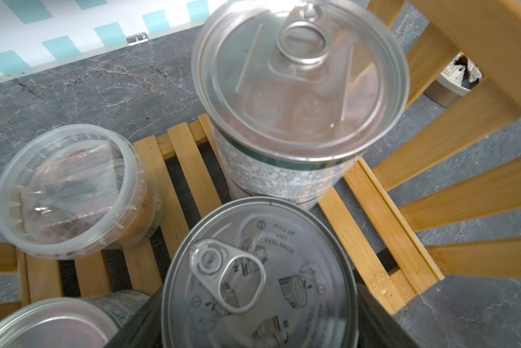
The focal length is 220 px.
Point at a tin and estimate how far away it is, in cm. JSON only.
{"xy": [260, 289], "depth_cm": 8.0}
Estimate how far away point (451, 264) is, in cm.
15.7
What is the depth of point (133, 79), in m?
0.25
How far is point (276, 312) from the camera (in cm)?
7.8
